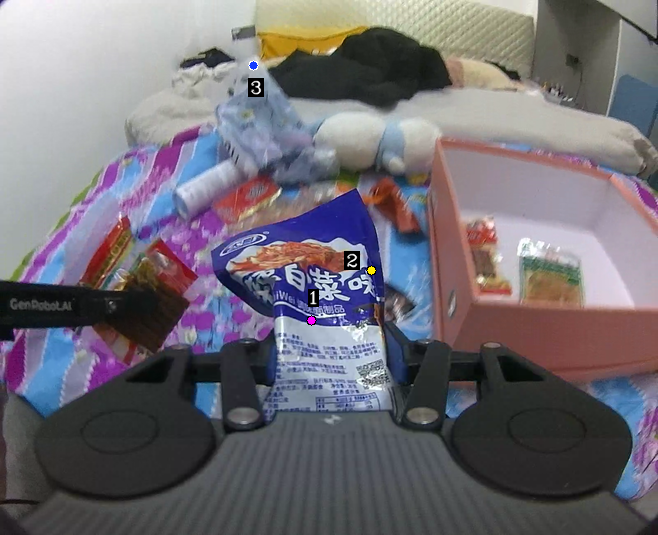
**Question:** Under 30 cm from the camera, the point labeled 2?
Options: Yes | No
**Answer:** Yes

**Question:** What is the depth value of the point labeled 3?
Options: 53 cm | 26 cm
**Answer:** 53 cm

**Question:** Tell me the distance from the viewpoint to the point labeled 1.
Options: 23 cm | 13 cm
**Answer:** 13 cm

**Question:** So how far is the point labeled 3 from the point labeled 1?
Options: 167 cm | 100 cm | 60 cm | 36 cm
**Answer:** 60 cm

